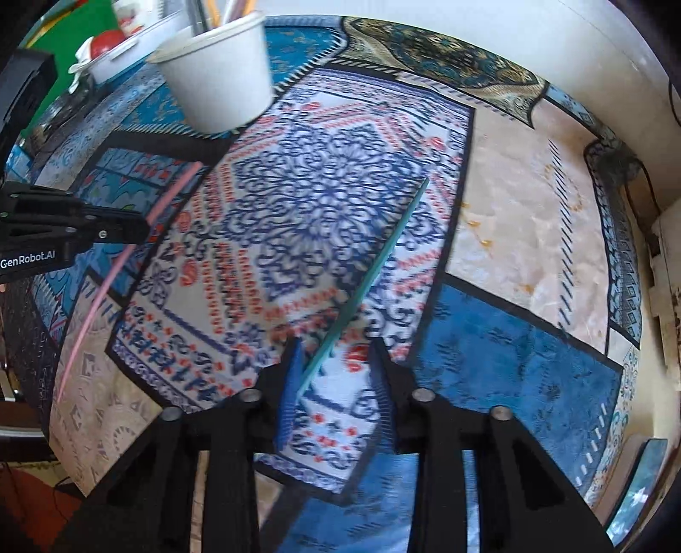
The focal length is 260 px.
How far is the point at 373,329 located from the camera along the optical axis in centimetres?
13.1

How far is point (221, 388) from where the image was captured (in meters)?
0.122

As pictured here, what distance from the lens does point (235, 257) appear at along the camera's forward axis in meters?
0.145

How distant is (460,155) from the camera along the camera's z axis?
17.1cm

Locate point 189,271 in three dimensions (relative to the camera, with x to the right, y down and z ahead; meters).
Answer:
(-0.087, -0.006, 0.143)

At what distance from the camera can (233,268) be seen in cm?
14.3

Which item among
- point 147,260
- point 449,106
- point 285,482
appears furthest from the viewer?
point 449,106

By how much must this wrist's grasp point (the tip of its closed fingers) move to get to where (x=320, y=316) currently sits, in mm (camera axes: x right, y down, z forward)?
(-7, -18, 5)

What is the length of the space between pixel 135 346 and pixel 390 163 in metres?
0.207

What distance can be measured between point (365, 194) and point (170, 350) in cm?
15.1

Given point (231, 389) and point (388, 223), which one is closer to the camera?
point (231, 389)

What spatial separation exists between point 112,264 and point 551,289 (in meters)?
0.318

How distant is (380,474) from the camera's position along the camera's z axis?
10.6 centimetres

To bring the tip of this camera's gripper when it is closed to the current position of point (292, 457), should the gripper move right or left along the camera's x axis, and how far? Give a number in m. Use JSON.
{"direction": "left", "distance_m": 0.022}

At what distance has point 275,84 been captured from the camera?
207mm

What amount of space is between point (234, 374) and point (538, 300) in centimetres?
18.9

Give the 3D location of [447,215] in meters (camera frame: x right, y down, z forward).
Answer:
(0.073, -0.041, 0.152)

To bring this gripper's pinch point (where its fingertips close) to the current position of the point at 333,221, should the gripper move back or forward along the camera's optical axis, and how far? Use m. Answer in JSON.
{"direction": "forward", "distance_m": 0.022}

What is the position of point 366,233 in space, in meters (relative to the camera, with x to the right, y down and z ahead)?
(0.019, -0.027, 0.149)

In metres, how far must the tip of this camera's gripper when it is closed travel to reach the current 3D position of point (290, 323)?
0.027

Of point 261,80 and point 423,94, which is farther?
point 423,94

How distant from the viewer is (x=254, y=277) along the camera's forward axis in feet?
0.464

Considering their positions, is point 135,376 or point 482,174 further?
point 482,174

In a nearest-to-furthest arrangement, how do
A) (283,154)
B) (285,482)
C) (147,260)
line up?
(285,482) → (147,260) → (283,154)

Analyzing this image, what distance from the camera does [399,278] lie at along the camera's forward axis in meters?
0.140

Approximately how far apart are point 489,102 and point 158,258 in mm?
346

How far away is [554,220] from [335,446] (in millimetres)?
225
